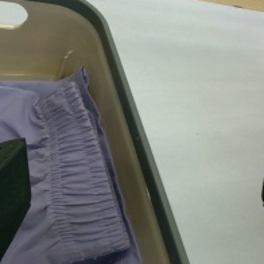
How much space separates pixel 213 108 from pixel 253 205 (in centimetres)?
12.0

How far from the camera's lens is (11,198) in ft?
0.261

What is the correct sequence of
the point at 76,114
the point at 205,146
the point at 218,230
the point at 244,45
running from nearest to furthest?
the point at 76,114, the point at 218,230, the point at 205,146, the point at 244,45

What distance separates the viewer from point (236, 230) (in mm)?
273

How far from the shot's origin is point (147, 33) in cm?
38.6

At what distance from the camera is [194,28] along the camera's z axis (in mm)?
433

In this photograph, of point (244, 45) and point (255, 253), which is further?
point (244, 45)

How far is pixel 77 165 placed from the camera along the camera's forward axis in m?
0.184

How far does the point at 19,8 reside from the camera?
1.063ft

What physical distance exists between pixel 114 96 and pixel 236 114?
213mm

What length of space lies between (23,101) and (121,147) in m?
0.090

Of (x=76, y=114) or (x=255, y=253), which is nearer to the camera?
(x=76, y=114)

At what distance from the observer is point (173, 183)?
0.275m

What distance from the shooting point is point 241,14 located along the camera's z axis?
518mm

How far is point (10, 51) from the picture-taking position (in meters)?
0.247

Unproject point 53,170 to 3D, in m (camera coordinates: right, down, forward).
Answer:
(-0.051, 0.025, 0.186)

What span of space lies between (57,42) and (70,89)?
6.7 cm

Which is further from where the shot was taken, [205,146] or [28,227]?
[205,146]

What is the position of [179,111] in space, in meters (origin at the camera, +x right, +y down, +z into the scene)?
(0.053, -0.024, 0.330)

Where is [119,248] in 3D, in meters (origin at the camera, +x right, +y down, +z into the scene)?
(-0.008, 0.069, 0.172)

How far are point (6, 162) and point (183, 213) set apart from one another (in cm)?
21.2

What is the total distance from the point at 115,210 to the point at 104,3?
30.7 centimetres

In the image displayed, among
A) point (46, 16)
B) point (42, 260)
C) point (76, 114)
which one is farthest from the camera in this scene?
point (46, 16)
